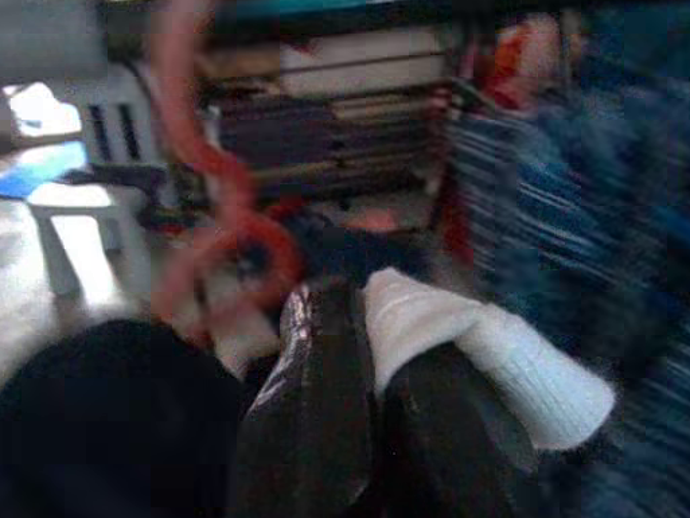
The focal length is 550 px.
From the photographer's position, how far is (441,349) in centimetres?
6.7

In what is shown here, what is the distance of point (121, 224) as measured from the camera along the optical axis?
3.619 feet

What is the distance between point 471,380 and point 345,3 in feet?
0.435

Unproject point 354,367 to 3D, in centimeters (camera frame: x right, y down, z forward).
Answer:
(0.1, 1.3, 6.6)

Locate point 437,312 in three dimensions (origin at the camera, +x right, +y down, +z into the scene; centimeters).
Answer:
(1.2, 0.7, 7.1)

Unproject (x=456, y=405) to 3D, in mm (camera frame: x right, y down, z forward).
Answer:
(12, 16, 60)

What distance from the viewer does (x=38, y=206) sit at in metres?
1.130

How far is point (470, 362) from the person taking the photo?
6.8cm

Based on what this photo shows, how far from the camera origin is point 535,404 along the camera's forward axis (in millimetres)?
68

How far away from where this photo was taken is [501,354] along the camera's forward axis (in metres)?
0.067

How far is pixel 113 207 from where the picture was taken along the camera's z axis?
1.089 metres

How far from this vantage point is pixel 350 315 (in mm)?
77

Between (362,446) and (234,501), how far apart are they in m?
0.015

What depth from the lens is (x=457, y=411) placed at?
2.36 inches
